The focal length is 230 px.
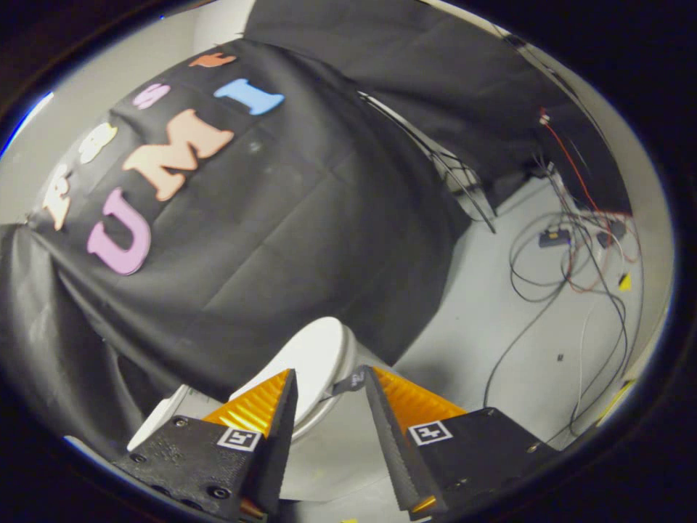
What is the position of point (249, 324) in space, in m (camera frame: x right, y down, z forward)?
(-0.364, 0.266, 0.780)

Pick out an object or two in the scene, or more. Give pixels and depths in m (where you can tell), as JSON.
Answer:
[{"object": "black cloth", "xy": [240, 275], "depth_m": 0.760}, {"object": "white tank", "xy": [162, 414]}, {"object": "white toilet", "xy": [312, 363]}, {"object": "pale grey floor", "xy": [486, 319]}, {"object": "small dark box", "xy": [555, 236]}]

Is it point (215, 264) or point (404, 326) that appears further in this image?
point (404, 326)

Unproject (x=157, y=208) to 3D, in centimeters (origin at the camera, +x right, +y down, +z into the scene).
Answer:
(-72.2, -24.0, 64.3)

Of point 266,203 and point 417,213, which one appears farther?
point 417,213

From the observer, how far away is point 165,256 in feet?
2.237

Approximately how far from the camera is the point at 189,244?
2.314 feet

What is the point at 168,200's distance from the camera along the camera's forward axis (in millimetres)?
651

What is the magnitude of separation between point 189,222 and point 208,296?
31.8 centimetres

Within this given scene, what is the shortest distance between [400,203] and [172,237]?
2.961ft

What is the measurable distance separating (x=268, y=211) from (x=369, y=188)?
1.264 ft

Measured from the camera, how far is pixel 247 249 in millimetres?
760

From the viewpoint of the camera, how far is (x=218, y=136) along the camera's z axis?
670 mm

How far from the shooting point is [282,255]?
2.587ft

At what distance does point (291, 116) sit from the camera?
0.746m

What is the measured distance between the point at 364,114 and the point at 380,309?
99.3 centimetres

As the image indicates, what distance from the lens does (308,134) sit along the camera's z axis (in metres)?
0.775
